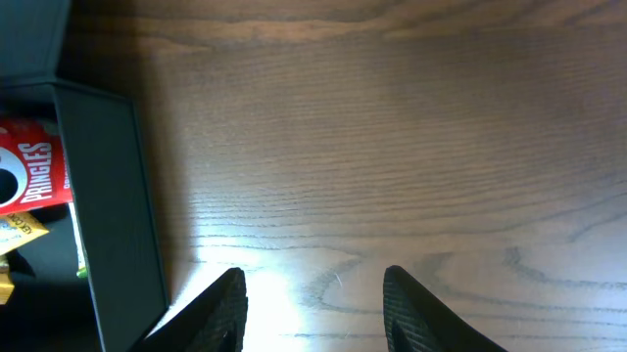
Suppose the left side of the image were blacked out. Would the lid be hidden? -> Yes
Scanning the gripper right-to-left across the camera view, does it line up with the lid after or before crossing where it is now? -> After
